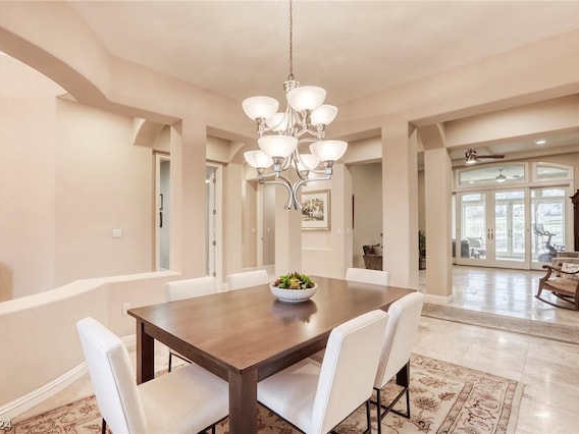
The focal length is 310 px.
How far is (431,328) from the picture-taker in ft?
12.3

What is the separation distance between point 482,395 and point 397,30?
9.51 feet

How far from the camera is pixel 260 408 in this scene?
6.80 feet

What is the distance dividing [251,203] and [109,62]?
471cm

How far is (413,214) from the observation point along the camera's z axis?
364 cm

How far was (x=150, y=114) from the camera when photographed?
316 cm

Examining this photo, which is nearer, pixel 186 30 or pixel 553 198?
pixel 186 30

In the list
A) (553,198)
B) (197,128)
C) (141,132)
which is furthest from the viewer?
(553,198)

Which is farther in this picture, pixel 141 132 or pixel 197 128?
pixel 141 132

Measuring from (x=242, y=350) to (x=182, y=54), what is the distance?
8.92 ft

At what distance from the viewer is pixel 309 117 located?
2.41 metres

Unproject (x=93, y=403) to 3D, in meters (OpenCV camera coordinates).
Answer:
(-1.37, 1.30, 2.07)

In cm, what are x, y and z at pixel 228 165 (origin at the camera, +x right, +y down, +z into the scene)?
(-112, -95, 561)

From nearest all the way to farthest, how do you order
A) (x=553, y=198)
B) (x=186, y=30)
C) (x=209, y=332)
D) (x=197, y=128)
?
1. (x=209, y=332)
2. (x=186, y=30)
3. (x=197, y=128)
4. (x=553, y=198)

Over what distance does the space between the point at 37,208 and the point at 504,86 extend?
5.22m

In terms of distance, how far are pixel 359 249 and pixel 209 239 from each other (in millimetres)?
3722

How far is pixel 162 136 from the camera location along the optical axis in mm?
4615

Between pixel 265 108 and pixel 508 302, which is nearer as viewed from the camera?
pixel 265 108

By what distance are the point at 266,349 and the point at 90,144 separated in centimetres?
393

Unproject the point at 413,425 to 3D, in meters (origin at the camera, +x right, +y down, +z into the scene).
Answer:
(0.77, 1.30, 1.96)

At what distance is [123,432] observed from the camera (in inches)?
44.1

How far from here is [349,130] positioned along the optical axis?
13.2 ft

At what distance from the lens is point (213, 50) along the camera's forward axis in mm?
2769
